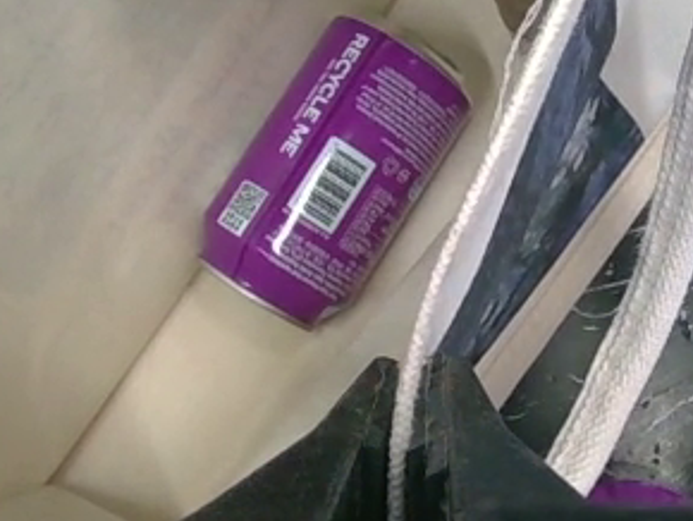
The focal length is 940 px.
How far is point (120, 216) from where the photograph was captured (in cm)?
35.4

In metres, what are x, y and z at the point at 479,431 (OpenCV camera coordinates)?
(0.015, 0.019, 0.106)

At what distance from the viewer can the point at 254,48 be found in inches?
14.26

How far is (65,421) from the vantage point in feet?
1.206

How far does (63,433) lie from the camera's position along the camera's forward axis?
368 millimetres

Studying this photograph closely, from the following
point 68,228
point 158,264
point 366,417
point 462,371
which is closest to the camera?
point 366,417

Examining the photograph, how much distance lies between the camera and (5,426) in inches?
13.46

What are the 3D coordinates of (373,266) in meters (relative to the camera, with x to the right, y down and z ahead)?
(0.011, 0.002, 0.358)

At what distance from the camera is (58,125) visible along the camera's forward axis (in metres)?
0.311

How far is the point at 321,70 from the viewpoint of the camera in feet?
1.159

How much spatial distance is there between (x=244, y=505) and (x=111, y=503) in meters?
0.310

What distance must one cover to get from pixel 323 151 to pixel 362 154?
0.045 ft

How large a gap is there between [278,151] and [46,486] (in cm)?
15.6

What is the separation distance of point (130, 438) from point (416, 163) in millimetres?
160

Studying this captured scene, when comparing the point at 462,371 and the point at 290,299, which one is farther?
the point at 290,299

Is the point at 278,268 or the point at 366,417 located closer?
the point at 366,417

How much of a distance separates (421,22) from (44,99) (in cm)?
16.8

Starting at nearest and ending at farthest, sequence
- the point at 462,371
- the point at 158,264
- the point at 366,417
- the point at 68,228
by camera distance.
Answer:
1. the point at 366,417
2. the point at 462,371
3. the point at 68,228
4. the point at 158,264

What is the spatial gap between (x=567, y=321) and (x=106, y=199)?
181 millimetres

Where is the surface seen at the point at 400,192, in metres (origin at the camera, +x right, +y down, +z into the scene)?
(0.020, -0.025, 0.348)

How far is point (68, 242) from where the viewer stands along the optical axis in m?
0.340

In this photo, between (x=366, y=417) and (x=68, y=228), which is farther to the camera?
(x=68, y=228)

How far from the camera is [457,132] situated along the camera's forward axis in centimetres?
36.2
